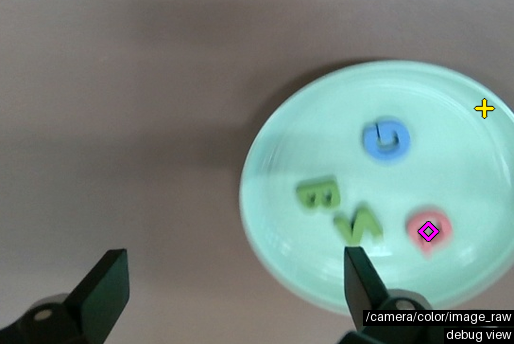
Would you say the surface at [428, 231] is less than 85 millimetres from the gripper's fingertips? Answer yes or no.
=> no
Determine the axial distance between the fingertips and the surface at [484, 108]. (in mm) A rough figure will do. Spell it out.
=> seventy-five millimetres
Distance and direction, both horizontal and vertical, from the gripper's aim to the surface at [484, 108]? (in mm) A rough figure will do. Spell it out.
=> one hundred fifty-six millimetres right; fifty-nine millimetres up
